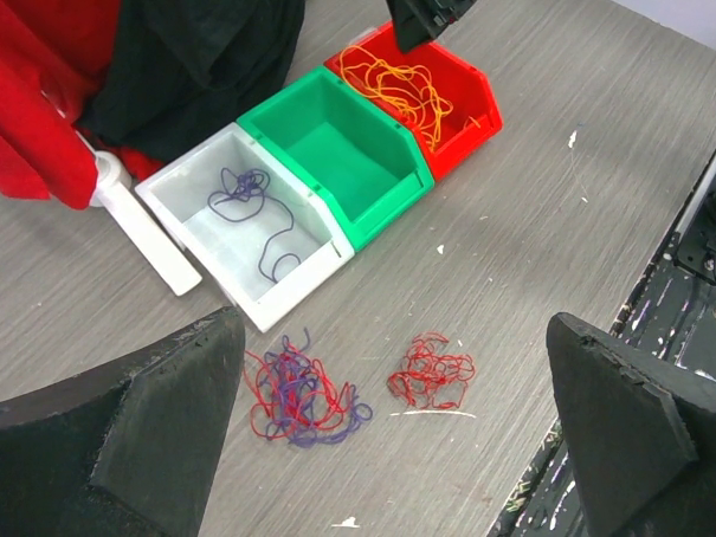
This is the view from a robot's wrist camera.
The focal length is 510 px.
Before the grasp: does the white plastic bin located at column 226, row 241 fit within a 5.6cm grip aperture?
Answer: no
Estimate the distance between the camera and the white plastic bin located at column 226, row 241. Reply in plain English.
Answer: Estimated at 54.9cm.
Tell me the actual length of the white plastic bin located at column 226, row 241. Reply in plain English.
Answer: It comes to about 18.6cm.
